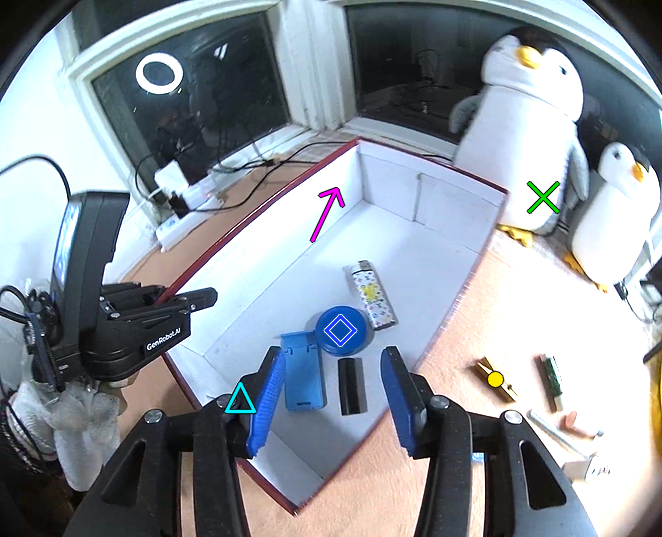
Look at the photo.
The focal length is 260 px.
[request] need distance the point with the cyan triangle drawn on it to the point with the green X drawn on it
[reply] 36.3 centimetres.
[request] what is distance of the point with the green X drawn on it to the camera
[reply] 22.4 centimetres.
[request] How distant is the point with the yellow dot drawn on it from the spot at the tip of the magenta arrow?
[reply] 27.5 centimetres.
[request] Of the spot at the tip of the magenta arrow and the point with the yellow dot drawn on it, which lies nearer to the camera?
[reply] The point with the yellow dot drawn on it.
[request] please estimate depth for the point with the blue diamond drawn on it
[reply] 24.0 centimetres.
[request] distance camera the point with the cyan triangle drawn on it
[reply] 8.0 centimetres.
